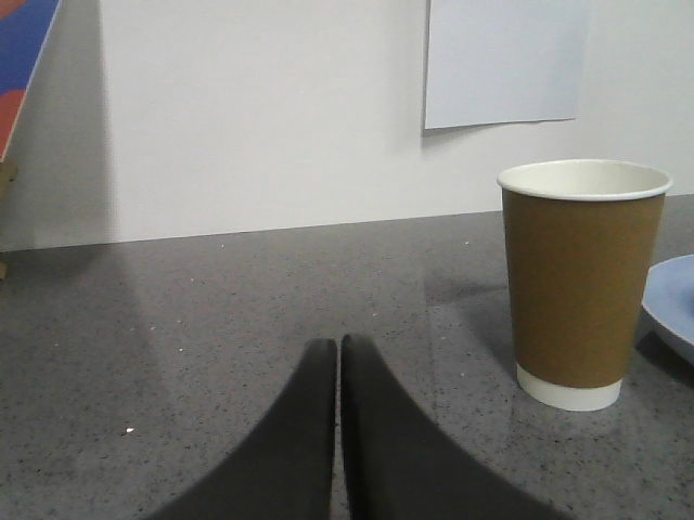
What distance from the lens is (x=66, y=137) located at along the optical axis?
2.140 feet

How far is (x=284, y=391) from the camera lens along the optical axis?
9.1 centimetres

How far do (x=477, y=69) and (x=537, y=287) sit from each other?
0.42 metres

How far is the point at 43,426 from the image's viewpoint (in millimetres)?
318

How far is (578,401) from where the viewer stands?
304mm

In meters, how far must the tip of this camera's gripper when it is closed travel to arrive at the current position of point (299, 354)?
0.26

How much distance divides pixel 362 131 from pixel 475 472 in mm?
627

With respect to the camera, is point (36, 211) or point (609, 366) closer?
point (609, 366)

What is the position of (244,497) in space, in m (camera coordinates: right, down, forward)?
(-0.011, 0.030, 0.063)

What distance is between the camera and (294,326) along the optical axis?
1.378ft

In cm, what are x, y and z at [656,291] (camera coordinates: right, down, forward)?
(23.5, 4.1, 39.6)

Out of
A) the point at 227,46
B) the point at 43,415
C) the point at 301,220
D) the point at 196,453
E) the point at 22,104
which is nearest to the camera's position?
the point at 196,453

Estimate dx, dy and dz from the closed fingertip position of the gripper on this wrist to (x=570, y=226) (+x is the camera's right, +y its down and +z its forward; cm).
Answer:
(12.0, -3.5, 15.4)

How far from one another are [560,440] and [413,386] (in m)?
0.09

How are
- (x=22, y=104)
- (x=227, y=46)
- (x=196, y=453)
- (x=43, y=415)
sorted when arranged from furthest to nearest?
(x=227, y=46), (x=22, y=104), (x=43, y=415), (x=196, y=453)

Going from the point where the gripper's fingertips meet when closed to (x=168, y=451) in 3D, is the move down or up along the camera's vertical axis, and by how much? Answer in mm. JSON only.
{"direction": "down", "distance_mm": 85}

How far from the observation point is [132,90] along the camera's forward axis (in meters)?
0.64

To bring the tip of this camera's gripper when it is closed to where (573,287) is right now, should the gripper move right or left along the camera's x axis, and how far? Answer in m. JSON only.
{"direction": "right", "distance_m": 0.126}

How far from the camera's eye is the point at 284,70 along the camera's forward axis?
0.65 metres

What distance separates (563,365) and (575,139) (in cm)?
46.3

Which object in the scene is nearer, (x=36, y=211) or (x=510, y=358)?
(x=510, y=358)

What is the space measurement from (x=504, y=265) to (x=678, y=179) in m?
0.36

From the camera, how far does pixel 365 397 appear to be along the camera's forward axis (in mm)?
89

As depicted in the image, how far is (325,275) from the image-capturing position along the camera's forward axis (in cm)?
52.0

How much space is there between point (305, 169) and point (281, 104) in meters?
0.09

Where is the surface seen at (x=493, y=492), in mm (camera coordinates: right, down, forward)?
(19, 30, 63)
